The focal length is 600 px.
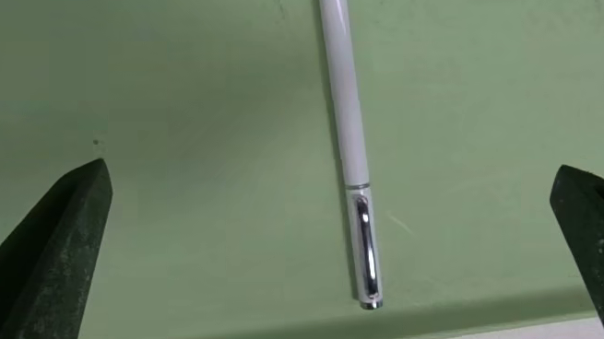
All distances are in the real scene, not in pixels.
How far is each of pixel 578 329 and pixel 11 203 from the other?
0.731ft

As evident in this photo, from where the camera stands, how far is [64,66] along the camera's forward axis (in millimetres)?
201

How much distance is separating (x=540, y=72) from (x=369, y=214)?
0.263 ft

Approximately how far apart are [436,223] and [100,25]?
0.139m

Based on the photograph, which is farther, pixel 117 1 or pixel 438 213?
pixel 438 213

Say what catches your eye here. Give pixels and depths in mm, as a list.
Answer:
- pen (348, 113): 206 mm

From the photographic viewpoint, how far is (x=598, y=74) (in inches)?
8.64

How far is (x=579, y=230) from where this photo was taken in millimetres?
114

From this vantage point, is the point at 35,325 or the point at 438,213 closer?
the point at 35,325

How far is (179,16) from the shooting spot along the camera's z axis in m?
0.202

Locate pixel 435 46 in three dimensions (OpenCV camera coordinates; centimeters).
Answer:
(4.7, -4.3, 21.2)

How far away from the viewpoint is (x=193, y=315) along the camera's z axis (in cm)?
22.0

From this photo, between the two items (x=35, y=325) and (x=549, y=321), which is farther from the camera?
(x=549, y=321)

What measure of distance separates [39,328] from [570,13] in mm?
203

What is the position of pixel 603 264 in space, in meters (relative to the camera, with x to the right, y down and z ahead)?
(0.053, 0.017, 0.104)

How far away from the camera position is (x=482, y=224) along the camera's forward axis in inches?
8.87

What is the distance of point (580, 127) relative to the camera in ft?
0.730

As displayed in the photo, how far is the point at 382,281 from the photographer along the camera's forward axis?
0.225 meters
